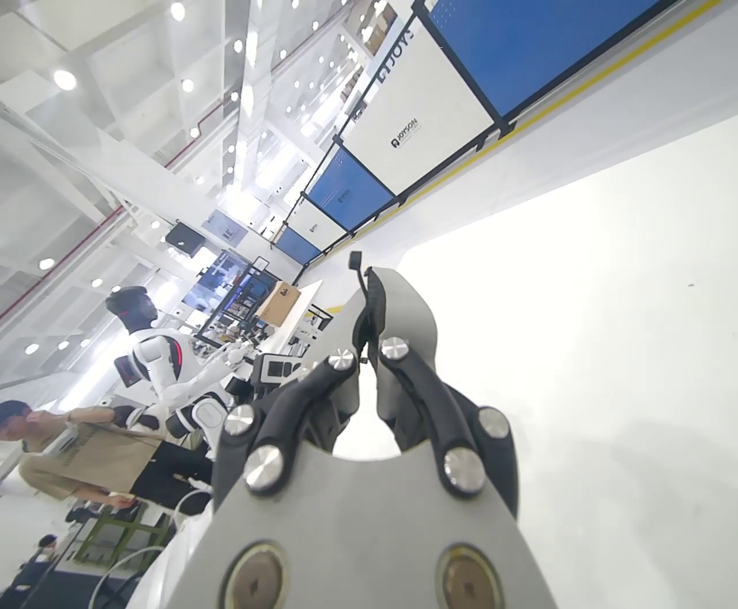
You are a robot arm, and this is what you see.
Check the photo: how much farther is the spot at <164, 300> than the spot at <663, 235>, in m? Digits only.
4.15
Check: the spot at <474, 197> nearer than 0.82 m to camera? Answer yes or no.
no
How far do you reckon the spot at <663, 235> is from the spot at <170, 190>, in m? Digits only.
4.54
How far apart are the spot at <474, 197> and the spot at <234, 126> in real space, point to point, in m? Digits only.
4.74
